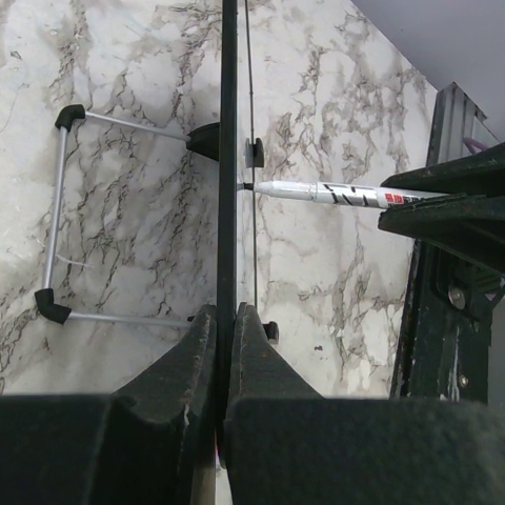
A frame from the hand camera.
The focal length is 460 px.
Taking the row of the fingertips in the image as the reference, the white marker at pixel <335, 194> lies above it.
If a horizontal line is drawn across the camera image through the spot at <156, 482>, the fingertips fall above it.
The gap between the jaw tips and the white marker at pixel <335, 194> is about 91 mm.
